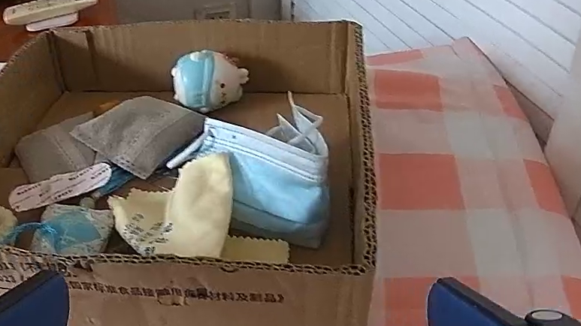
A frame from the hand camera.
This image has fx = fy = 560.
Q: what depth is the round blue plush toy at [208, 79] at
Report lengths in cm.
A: 39.9 cm
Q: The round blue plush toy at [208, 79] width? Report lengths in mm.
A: 55 mm
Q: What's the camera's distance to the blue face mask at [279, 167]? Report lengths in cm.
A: 29.4 cm
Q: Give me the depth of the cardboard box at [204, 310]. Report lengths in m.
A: 0.232 m
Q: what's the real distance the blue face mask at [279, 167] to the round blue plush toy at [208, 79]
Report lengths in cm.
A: 12.9 cm
